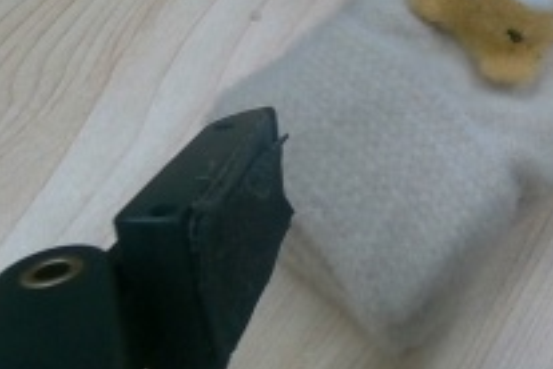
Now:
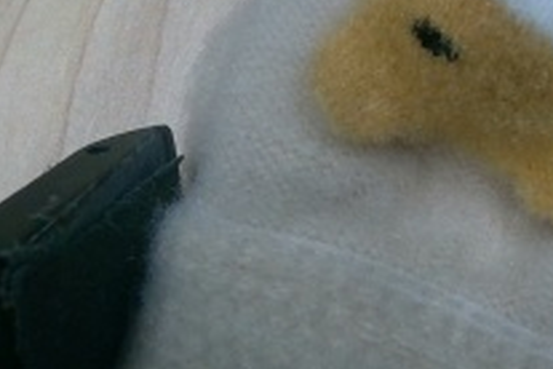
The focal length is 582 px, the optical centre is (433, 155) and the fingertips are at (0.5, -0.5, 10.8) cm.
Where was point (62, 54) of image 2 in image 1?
out of view
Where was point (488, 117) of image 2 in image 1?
[476, 20]
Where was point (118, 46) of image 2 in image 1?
out of view
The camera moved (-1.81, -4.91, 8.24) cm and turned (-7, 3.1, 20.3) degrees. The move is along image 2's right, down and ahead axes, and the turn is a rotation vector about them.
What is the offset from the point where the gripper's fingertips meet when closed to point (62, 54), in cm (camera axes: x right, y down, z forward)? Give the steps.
Match in image 1: out of view, so can't triangulate
Estimated depth: about 11.8 cm
Right of the camera = (x - centre x) * depth / focal length = (62 - 433) * 11.8 / 582 = -7.5 cm
Down from the camera = (y - centre y) * depth / focal length = (54 - 155) * 11.8 / 582 = -2.0 cm
From the fingertips = (right, down, depth) - fingertips = (-7.5, -2.0, 11.8) - (0.5, -0.5, 10.8) = (-8.0, -1.5, 1.0) cm
Would closing now pinch that exact spot? no
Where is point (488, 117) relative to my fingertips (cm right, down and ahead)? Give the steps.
Match in image 1: (476, 20)
Lens distortion: small
Corrected for the turn = (476, 20) rotated by (7, -3.1, -20.3) degrees = (382, -57)
Disparity in y = -57 - 117 = -174 px
Pixels from centre = -57 - 155 = -212 px
Depth = (focal length * move down - pixels from centre * move ahead) / disparity = (582 * (-4.91) - (-212) * 8.24) / (-174) = (-2857.62 - (-1746.88)) / (-174) = -1110.74 / (-174) = 6.4 cm
Right of the camera = (x - centre x) * depth / focal length = (488 - 433) * 6.4 / 582 = 0.6 cm
Down from the camera = (y - centre y) * depth / focal length = (117 - 155) * 6.4 / 582 = -0.4 cm
From the fingertips = (right, down, depth) - fingertips = (0.6, -0.4, 6.4) - (0.5, -0.5, 10.8) = (0.1, 0.1, -4.4) cm
Would closing now pinch that exact spot? maybe
